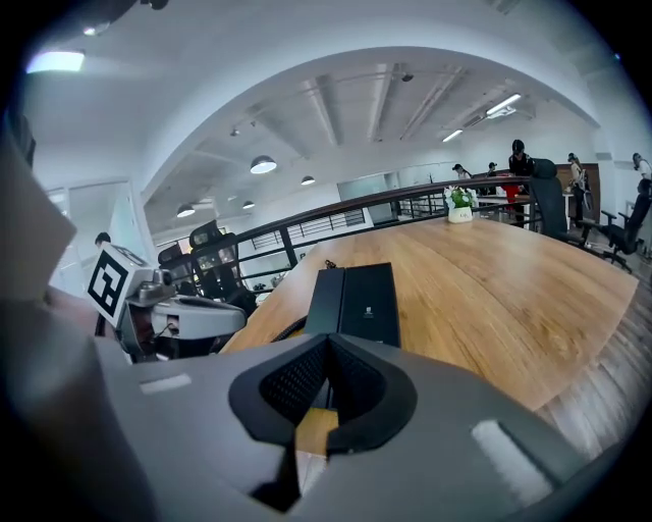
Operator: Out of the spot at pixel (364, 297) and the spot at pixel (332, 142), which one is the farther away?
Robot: the spot at pixel (332, 142)
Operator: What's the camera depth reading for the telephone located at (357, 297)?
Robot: approximately 0.195 m
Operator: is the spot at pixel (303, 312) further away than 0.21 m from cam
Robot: yes
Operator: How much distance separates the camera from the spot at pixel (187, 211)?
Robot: approximately 3.557 m
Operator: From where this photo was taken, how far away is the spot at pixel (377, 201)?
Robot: approximately 1.011 m
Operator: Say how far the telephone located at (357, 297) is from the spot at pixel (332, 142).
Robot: approximately 6.668 m
